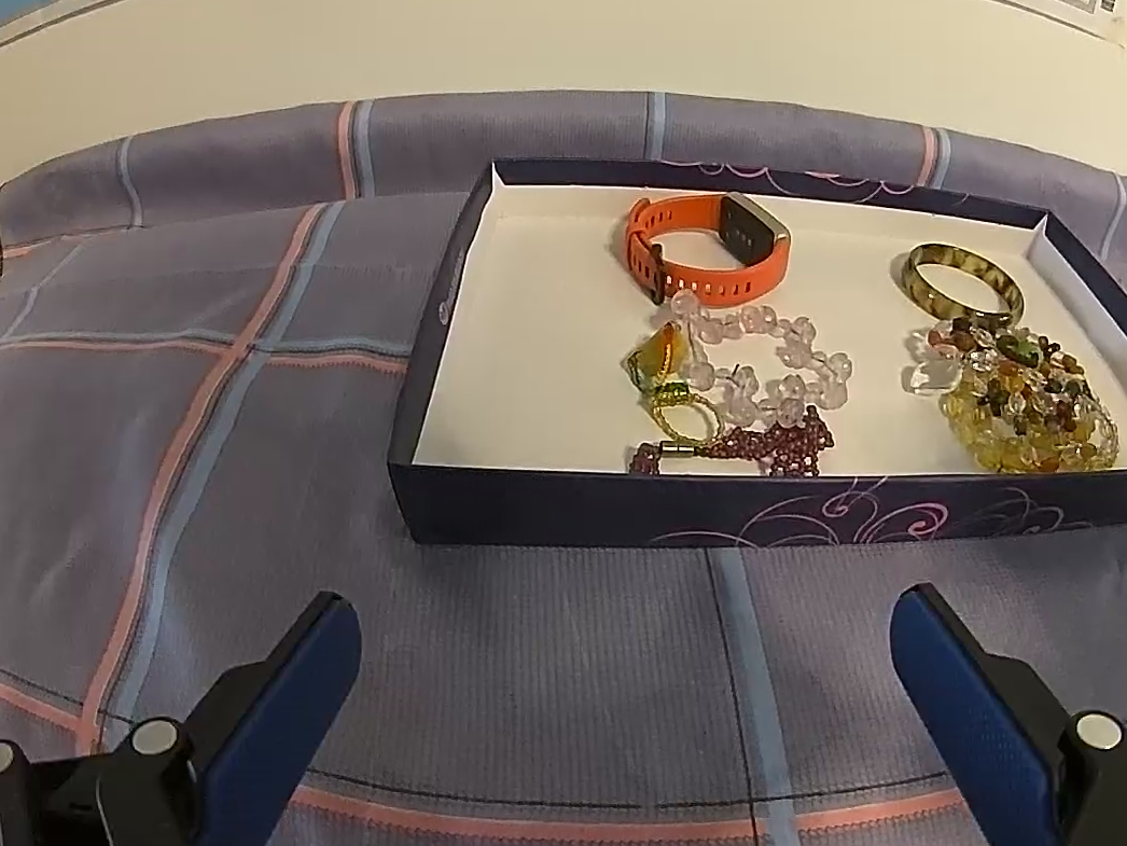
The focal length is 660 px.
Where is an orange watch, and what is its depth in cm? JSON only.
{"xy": [752, 236], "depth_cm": 26.7}
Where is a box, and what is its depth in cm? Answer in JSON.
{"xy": [518, 411], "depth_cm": 20.7}
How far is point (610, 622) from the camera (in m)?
0.159
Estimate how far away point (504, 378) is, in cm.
21.7
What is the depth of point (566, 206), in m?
0.295
